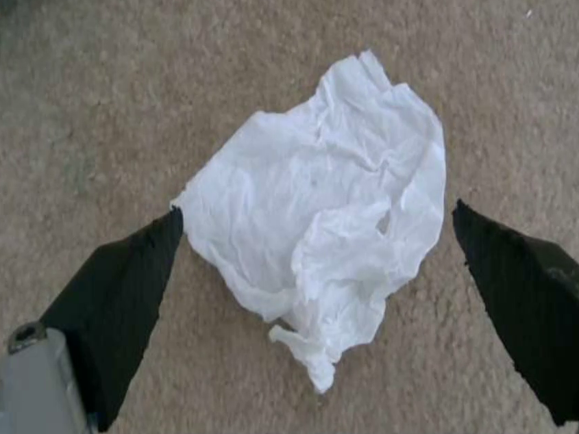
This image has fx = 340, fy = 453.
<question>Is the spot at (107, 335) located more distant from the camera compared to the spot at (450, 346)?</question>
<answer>No</answer>
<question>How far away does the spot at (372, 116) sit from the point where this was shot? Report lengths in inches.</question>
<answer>6.5 in</answer>
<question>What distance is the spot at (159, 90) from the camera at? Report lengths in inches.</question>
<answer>6.4 in</answer>
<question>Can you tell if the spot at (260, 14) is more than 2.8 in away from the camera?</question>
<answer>Yes</answer>
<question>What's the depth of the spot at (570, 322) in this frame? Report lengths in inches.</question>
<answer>2.9 in</answer>
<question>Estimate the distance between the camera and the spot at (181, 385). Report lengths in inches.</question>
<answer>6.0 in</answer>
